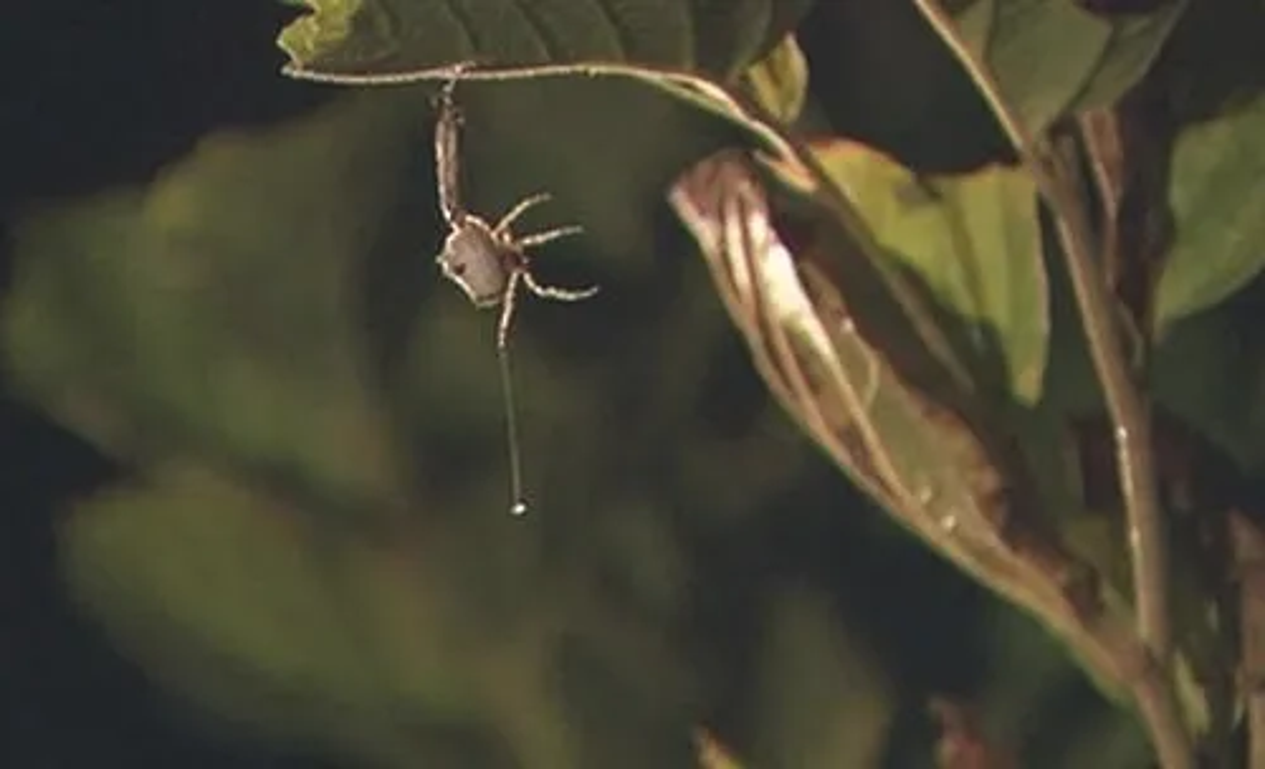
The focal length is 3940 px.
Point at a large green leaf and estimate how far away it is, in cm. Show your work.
Position in the image: (962, 254)
Edges: (843, 142), (1046, 357)
Size in the image = sqrt((1046 - 843)**2 + (357 - 142)**2) = 296 px
Physical size ~ 3.2 cm
Distance = focal length * physical size / size in the image = 3940 * 3.2 / 296 = 42.6 cm
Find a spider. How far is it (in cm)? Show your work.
Position in the image: (484, 241)
Edges: (441, 89), (504, 347)
Size in the image = sqrt((504 - 441)**2 + (347 - 89)**2) = 266 px
Physical size ~ 2.8 cm
Distance = focal length * physical size / size in the image = 3940 * 2.8 / 266 = 41.5 cm
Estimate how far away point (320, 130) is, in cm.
51.2
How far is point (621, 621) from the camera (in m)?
0.52
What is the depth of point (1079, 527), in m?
0.43
